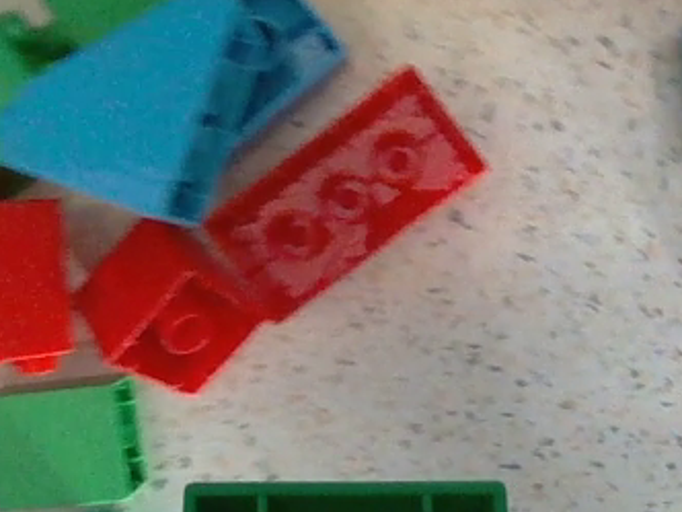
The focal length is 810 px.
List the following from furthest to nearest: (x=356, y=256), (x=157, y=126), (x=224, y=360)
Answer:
(x=224, y=360)
(x=356, y=256)
(x=157, y=126)

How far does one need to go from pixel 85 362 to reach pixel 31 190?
50 mm

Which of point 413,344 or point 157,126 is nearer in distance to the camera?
point 157,126

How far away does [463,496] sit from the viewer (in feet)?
0.251

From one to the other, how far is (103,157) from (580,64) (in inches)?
4.84

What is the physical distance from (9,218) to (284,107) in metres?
0.071

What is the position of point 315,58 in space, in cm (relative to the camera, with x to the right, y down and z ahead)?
(-0.6, -4.8, 19.7)

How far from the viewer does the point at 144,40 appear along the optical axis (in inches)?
6.42

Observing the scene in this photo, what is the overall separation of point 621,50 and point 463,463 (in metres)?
0.116

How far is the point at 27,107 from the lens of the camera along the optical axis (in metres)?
0.165

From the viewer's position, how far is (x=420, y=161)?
19.1 centimetres

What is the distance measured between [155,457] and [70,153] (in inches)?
3.85

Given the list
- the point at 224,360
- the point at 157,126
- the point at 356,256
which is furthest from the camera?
the point at 224,360

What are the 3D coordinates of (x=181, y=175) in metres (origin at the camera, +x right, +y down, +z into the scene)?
(-0.033, -0.016, 0.166)

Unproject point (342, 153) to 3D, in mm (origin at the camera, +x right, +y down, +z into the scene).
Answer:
(0, -25, 195)

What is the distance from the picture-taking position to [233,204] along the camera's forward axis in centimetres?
19.2

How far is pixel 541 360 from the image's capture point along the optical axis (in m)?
0.213

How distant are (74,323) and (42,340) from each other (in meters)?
0.030

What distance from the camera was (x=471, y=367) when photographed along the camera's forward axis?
21.5cm

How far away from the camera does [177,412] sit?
0.223 m

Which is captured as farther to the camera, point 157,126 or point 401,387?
point 401,387

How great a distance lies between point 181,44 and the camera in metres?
0.163

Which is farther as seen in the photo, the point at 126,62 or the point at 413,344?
the point at 413,344
